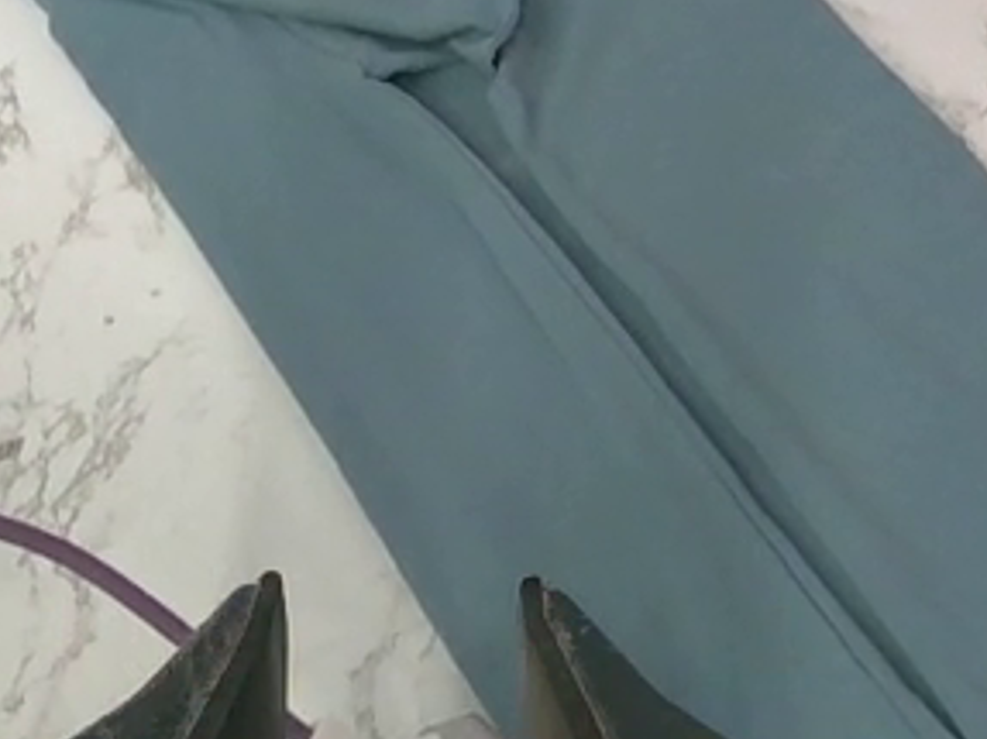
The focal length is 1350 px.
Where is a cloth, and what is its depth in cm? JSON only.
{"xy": [637, 297], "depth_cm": 49.3}
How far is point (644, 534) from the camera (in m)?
0.47
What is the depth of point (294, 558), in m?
0.51
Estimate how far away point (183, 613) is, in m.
0.51
